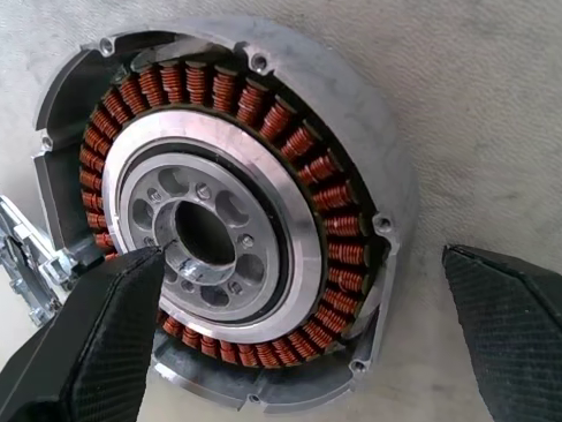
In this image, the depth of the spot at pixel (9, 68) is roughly 13.9 cm.
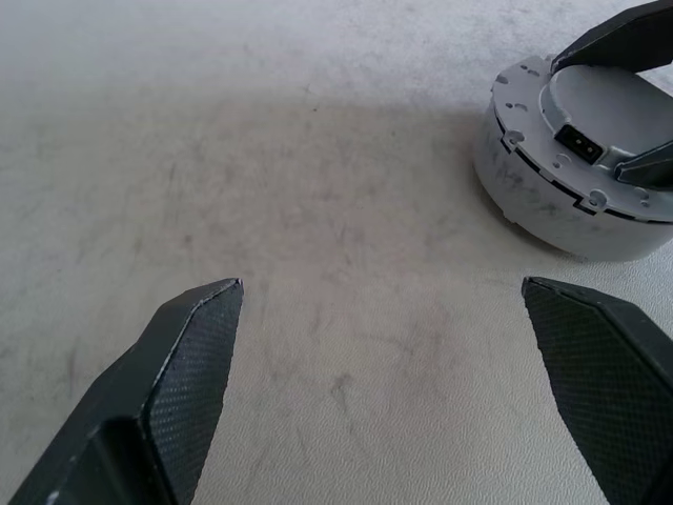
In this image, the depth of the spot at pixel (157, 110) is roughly 16.8 cm.
